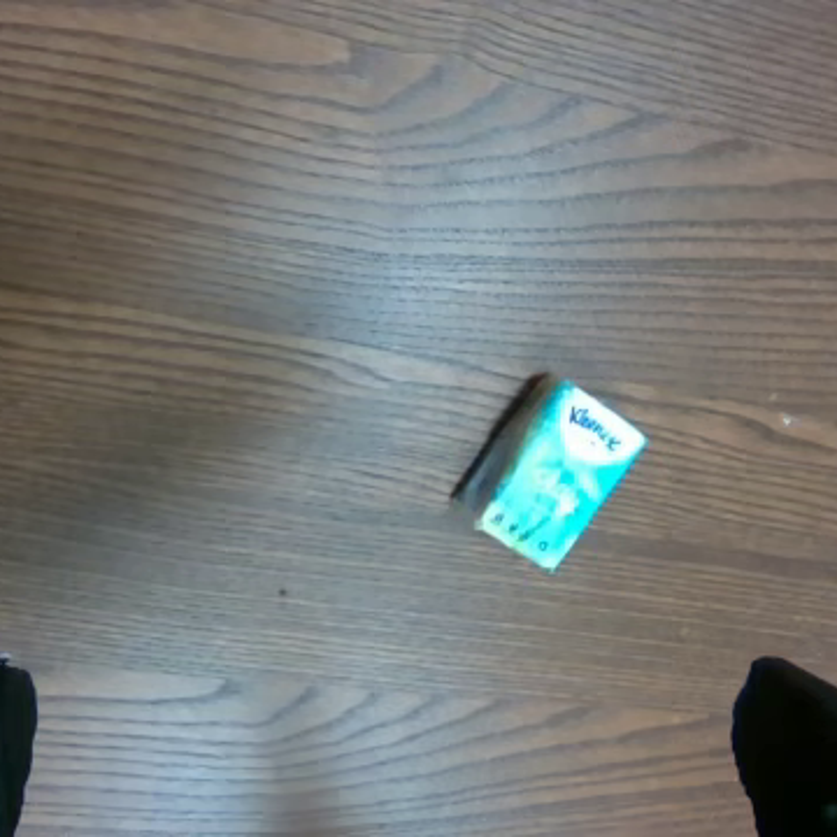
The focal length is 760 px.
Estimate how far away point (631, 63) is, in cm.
32.7
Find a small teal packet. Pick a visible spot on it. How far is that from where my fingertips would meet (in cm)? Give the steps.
Where the fingertips would meet: pixel (369, 688), depth ≈ 9.5 cm
Small teal packet: pixel (552, 466), depth ≈ 32.4 cm
Forward = object depth - fingertip depth = 32.4 - 9.5 = 22.9 cm
Right of the fingertips ≈ 7.6 cm
Down from the fingertips ≈ -1.4 cm
Distance = √(forward² + right² + down²) = √(22.9² + 7.6² + (-1.4)²) = 24.2 cm
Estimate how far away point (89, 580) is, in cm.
33.2
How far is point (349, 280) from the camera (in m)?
0.325
